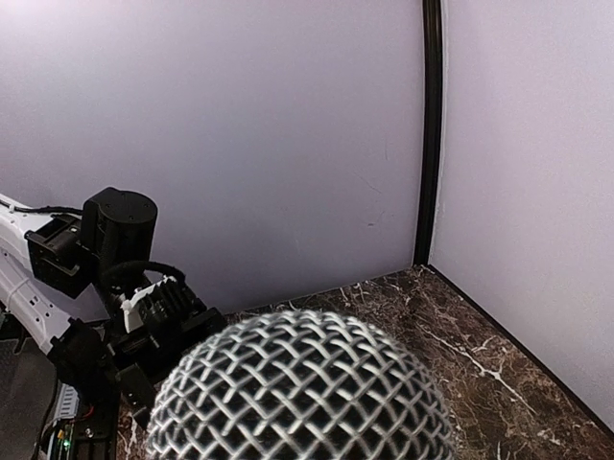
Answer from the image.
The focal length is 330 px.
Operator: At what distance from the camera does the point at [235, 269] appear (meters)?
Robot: Roughly 0.687 m from the viewpoint.
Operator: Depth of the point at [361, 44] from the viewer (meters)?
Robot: Depth: 0.567 m.
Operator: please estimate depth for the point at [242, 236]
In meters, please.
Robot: Roughly 0.660 m from the viewpoint.
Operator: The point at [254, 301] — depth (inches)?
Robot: The camera is 29.0 in from the point at [254, 301].
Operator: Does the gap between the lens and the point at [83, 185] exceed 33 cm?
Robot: yes
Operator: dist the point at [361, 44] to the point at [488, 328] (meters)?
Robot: Around 0.611 m.
